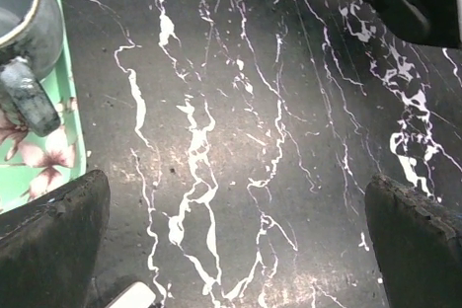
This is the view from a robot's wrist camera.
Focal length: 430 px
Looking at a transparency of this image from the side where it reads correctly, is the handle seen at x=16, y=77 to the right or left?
left
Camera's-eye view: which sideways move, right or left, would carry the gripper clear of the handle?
right
